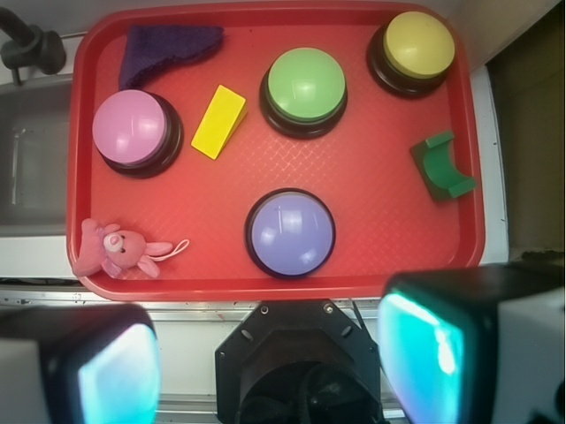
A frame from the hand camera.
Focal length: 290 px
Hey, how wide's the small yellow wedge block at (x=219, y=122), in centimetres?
Approximately 3.1 centimetres.
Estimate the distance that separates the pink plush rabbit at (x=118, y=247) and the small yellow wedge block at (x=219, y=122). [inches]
Approximately 5.8 inches.
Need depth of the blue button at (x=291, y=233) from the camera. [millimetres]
Approximately 247 millimetres.
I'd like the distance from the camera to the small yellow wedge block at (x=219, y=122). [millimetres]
Approximately 275 millimetres.
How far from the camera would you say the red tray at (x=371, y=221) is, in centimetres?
Approximately 28.5 centimetres.
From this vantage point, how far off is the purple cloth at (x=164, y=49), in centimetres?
Approximately 28.2 centimetres.
